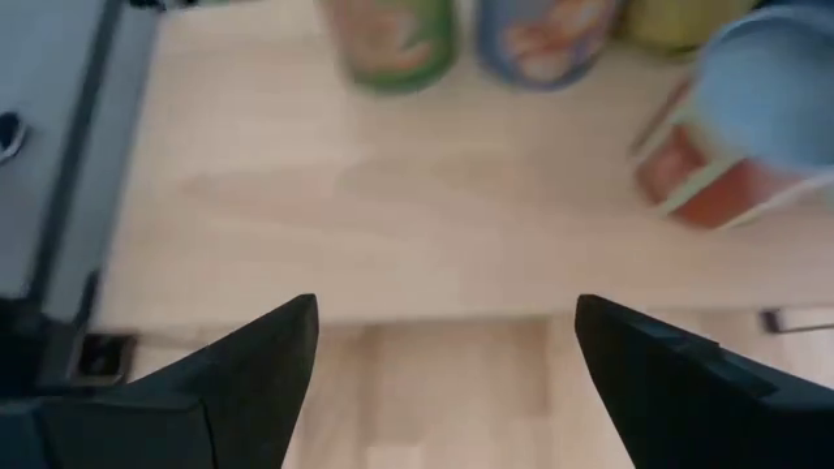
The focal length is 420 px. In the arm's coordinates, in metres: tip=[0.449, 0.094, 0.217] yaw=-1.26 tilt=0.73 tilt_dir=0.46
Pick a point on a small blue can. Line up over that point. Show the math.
Small blue can: pixel (542, 37)
Going straight down, the gripper lands at: (467, 366)
Error right in the picture ≈ 0.040 m
Error up in the picture ≈ 0.122 m
Picture right, in the arm's axes = (cos(yaw), sin(yaw)) = (cos(-1.26), sin(-1.26)) = (0.306, -0.952)
Picture up, in the arm's axes = (-sin(yaw), cos(yaw)) = (0.952, 0.306)
Move = error right * picture right + error up * picture up = 0.040 * (0.306, -0.952) + 0.122 * (0.952, 0.306) = (0.128, -0.001) m
New position = tip + move = (0.449, 0.094) + (0.128, -0.001) = (0.577, 0.093) m
Length of the move = sqrt(0.128^2 + (-0.001)^2) = 0.128 m
Already lined up (within 0.02 m)? 0.128 >= 0.02, so no
